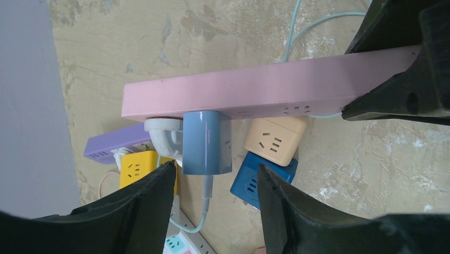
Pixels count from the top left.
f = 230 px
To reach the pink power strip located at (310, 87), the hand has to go right.
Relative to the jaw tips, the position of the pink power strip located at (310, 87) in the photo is higher.
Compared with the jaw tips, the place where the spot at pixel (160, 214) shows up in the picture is lower.
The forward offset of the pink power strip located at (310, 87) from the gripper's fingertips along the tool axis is 0.025 m.
